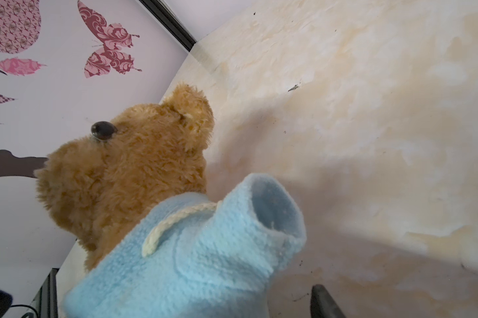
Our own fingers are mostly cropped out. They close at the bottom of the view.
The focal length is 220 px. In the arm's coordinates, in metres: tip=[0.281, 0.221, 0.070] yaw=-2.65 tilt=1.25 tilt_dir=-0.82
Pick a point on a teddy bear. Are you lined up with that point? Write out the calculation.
Teddy bear: pixel (167, 312)
Where the gripper would land if lowered vertically: (322, 317)
Error right in the image ≈ -0.019 m
Error up in the image ≈ -0.007 m (as if seen from straight overhead; perspective puts the point's pixel above the landing spot)
Image right, in the arm's axes = (cos(yaw), sin(yaw)) = (cos(-2.65), sin(-2.65)) = (-0.882, -0.472)
Image up, in the arm's axes = (-sin(yaw), cos(yaw)) = (0.472, -0.882)
Move = error right · image right + error up · image up = -0.019 · (-0.882, -0.472) + (-0.007) · (0.472, -0.882) = (0.013, 0.015) m
New position = tip + move = (0.281, 0.221) + (0.013, 0.015) = (0.294, 0.236) m
Length of the move = √(0.013² + 0.015²) = 0.01985 m
Lined up (within 0.02 m)? 0.01985 < 0.02, so yes
